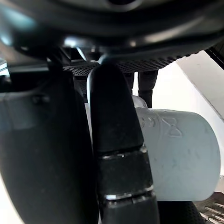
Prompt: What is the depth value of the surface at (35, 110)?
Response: The z-distance from the camera to the surface at (35, 110) is 4.3 cm.

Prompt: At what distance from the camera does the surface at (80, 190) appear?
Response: The distance from the camera to the surface at (80, 190) is 5.3 cm.

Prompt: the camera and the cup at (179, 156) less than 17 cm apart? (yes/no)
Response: Yes

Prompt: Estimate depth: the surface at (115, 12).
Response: The surface at (115, 12) is at a depth of 4.1 cm.

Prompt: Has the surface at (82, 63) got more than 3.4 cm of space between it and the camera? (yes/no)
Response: Yes

